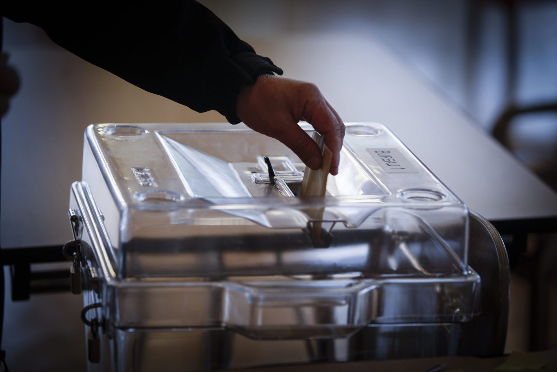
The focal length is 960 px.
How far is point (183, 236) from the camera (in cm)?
102.1
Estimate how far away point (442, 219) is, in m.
1.070
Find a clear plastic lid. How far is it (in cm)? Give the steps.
Position in the image: (261, 212)
Edges: (83, 178), (467, 223)
Apparent size = √((467 - 83)² + (223 - 178)²) = 387 px
Physical size ≈ 43.0 cm
Depth = focal length × physical size / apparent size = 960 × 43.0 / 387 = 106.7 cm
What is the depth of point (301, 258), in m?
1.046
